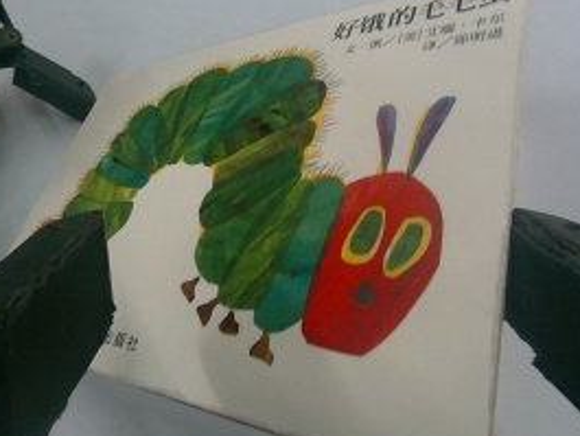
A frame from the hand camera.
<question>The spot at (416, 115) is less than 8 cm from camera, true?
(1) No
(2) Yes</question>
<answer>1</answer>
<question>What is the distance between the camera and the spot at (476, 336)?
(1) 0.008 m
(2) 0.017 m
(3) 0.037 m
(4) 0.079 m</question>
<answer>4</answer>
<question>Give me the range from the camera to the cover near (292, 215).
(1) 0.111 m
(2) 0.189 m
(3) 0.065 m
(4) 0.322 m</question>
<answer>1</answer>
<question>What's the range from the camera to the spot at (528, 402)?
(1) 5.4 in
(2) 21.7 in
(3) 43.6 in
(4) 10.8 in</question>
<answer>1</answer>
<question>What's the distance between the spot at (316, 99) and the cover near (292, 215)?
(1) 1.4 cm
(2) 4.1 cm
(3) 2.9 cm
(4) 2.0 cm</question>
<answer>2</answer>
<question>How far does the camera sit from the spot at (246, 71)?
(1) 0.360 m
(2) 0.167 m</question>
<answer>2</answer>
